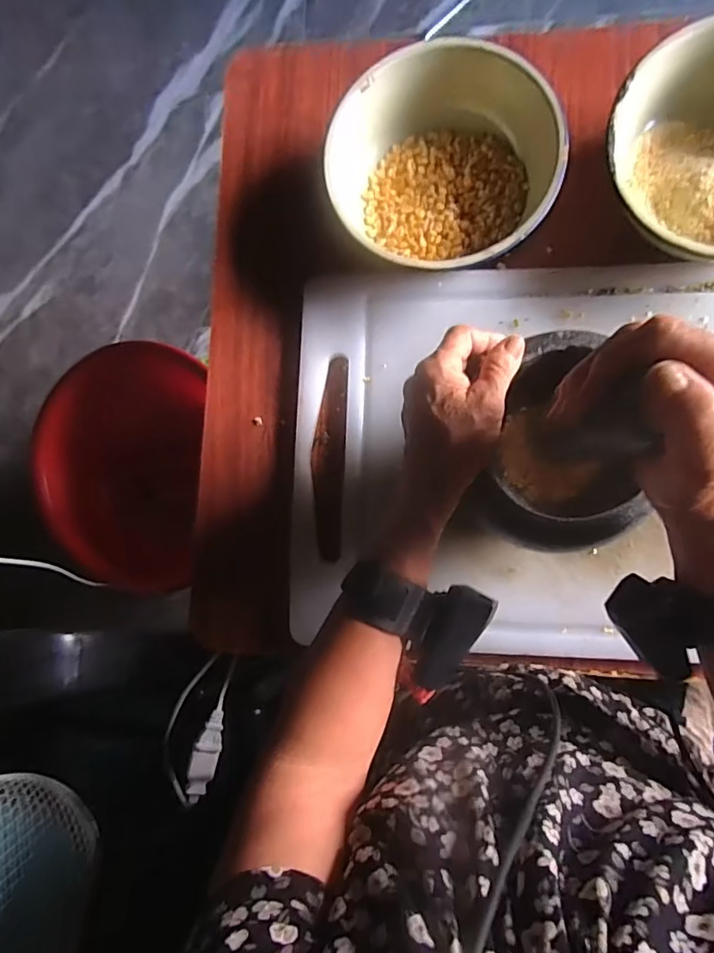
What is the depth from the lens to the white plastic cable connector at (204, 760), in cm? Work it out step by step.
Edges: (220, 703), (189, 805)
Physical size parallel to the image plane: about 9.8 cm
Size in pixels = sqrt((220 - 189)^2 + (805 - 703)^2) = 107 px
Focal length: about 530 px
Distance from the camera = focal length * physical size / size in pixels = 530 * 9.8 / 107 = 48.5 cm
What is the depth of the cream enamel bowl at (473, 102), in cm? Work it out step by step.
Edges: (323, 154), (568, 154)
Physical size parallel to the image plane: about 20.7 cm
Size in pixels = 568 - 323 = 245 px
Distance from the camera = focal length * physical size / size in pixels = 530 * 20.7 / 245 = 44.8 cm
